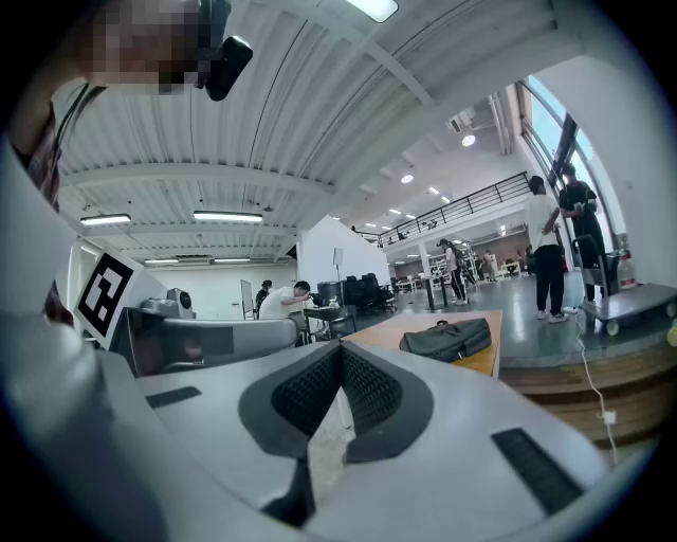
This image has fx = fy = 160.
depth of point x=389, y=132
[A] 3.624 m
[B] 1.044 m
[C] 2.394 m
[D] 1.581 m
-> [D]
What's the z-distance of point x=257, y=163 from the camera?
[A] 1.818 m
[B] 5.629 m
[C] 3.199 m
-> [A]
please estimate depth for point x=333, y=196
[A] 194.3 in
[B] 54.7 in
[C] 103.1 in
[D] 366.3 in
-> [C]
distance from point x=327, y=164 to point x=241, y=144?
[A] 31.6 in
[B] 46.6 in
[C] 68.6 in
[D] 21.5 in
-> [B]
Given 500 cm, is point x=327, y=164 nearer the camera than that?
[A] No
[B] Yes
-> [B]
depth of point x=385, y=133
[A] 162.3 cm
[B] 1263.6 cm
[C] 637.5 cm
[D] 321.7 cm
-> [A]
